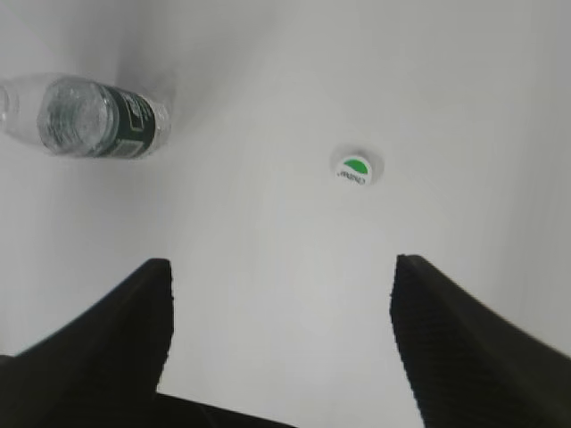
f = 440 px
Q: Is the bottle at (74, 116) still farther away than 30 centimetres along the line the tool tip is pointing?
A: no
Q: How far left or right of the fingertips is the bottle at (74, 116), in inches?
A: left: 5.1
